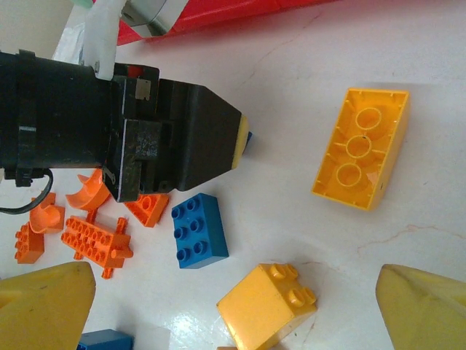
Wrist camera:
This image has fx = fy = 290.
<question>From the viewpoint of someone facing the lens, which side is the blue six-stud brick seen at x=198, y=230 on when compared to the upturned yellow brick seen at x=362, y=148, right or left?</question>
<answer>Right.</answer>
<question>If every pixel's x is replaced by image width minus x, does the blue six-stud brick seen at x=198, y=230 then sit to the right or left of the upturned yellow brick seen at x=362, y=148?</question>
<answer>Right.</answer>
